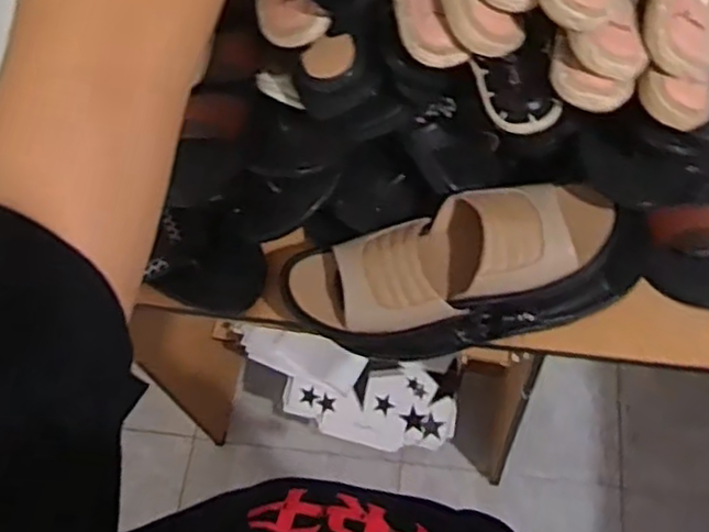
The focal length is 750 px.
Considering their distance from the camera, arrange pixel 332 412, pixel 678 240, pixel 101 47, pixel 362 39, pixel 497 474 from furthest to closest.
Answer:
1. pixel 497 474
2. pixel 332 412
3. pixel 678 240
4. pixel 362 39
5. pixel 101 47

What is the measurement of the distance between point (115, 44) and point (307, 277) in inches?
18.93

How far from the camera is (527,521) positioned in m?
1.313

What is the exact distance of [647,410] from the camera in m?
1.350

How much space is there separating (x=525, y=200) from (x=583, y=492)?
2.663 ft

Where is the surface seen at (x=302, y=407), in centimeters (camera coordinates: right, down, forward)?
(-8.4, 23.1, 122.7)

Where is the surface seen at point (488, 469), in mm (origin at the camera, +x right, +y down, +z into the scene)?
(240, 365, 1345)

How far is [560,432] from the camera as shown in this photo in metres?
1.459

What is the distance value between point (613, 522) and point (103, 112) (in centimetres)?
131.0

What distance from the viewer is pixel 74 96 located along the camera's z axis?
25.2cm

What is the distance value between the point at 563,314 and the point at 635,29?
268 mm

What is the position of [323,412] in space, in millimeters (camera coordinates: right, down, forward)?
(-50, 237, 1215)

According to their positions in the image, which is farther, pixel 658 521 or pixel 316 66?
pixel 658 521

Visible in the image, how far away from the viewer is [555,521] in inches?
51.49

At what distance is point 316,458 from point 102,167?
120.3 cm

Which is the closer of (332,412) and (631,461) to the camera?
(332,412)

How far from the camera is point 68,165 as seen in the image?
250 millimetres

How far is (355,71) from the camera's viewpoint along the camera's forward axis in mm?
673

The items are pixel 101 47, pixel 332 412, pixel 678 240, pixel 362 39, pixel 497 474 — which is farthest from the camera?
pixel 497 474

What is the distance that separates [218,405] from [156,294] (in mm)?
624

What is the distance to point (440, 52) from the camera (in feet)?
2.037

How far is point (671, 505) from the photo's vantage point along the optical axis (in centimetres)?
126.9
